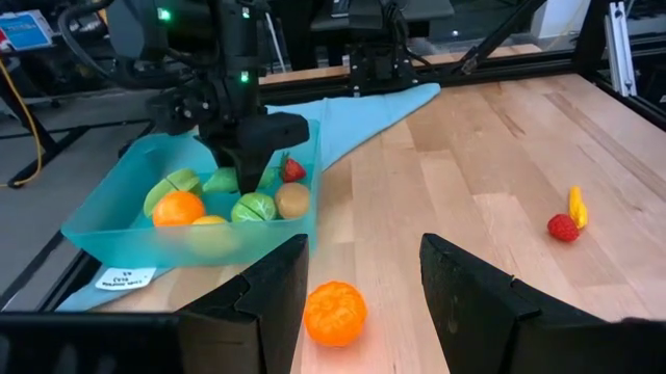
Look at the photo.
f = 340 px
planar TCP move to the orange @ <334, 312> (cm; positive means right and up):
-1.2, -11.9
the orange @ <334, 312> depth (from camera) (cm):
25.5
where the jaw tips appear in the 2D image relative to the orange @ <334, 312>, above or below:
above
